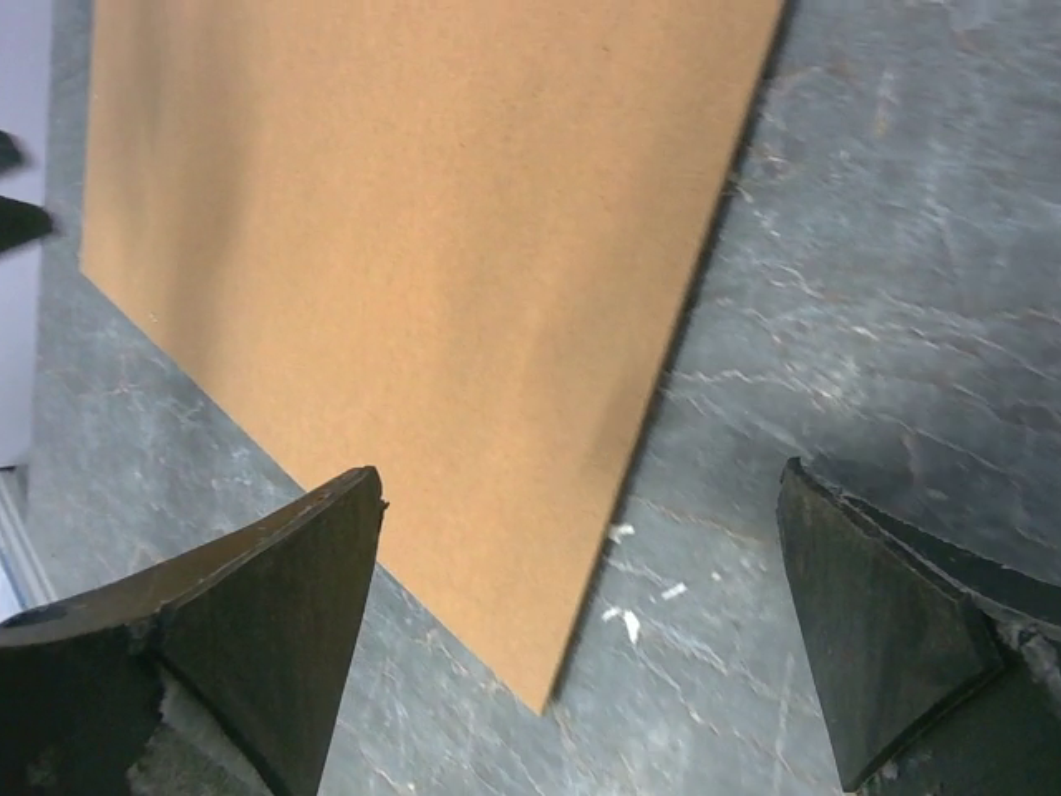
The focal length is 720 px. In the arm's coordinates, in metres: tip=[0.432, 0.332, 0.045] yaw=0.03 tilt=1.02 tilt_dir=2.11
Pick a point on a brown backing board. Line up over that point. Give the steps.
Brown backing board: at (405, 181)
Going straight down, the gripper lands at: (659, 464)
Error right in the picture ~ -0.090 m
Error up in the picture ~ 0.082 m
Picture right, in the arm's axes = (cos(yaw), sin(yaw)) = (cos(0.03), sin(0.03)) = (1.000, 0.030)
Picture up, in the arm's axes = (-sin(yaw), cos(yaw)) = (-0.030, 1.000)
Move = error right * picture right + error up * picture up = -0.090 * (1.000, 0.030) + 0.082 * (-0.030, 1.000) = (-0.092, 0.079) m
Goal = tip + move = (0.432, 0.332) + (-0.092, 0.079) = (0.340, 0.411) m
Length of the move = sqrt((-0.092)**2 + 0.079**2) = 0.121 m
Lined up before the move (within 0.02 m)? 0.121 >= 0.02, so no
